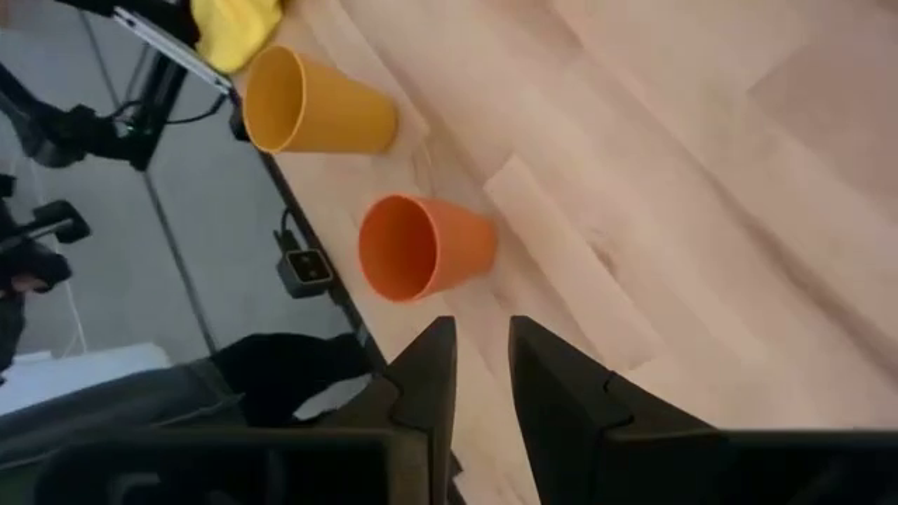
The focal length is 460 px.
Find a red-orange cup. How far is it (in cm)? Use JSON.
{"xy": [413, 271], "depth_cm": 37.2}
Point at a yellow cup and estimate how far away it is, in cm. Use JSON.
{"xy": [313, 112], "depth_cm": 35.7}
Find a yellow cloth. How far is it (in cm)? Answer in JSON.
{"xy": [235, 21], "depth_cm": 55.7}
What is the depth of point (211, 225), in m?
2.32
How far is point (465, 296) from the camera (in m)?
0.42
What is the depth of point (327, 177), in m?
0.52
